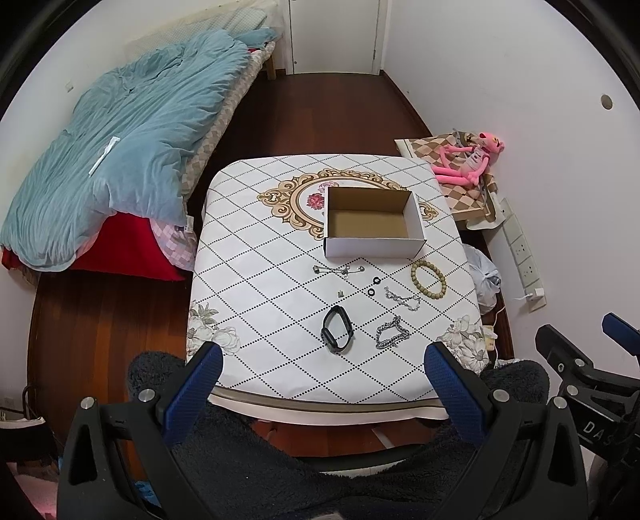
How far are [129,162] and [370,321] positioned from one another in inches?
25.20

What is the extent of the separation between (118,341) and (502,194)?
1.754m

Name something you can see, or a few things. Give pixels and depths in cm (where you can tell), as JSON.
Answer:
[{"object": "heavy silver link bracelet", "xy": [392, 337]}, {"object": "tiny silver charm", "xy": [340, 293], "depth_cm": 43.1}, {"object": "fine silver bracelet", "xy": [403, 299]}, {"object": "dark fleecy garment", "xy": [312, 472]}, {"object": "thin silver charm chain", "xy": [339, 269]}, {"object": "white tablecloth", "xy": [256, 280], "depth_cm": 44.7}]

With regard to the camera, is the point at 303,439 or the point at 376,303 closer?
the point at 376,303

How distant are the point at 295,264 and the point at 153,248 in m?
0.442

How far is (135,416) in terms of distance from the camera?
5.1cm

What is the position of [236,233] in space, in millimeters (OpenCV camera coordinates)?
(-179, -80, 492)

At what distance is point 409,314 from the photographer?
41.9cm

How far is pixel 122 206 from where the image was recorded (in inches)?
16.45

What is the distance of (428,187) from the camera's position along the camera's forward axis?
553 mm

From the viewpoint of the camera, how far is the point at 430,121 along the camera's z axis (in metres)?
1.222

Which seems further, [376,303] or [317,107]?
[317,107]

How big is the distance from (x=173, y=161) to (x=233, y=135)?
3.553 feet

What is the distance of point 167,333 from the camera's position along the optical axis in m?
0.839

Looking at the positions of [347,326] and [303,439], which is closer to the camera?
[347,326]

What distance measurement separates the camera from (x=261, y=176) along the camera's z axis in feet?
1.851

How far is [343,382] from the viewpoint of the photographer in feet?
1.217

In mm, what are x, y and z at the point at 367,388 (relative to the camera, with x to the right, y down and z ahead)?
(74, 191, 365)
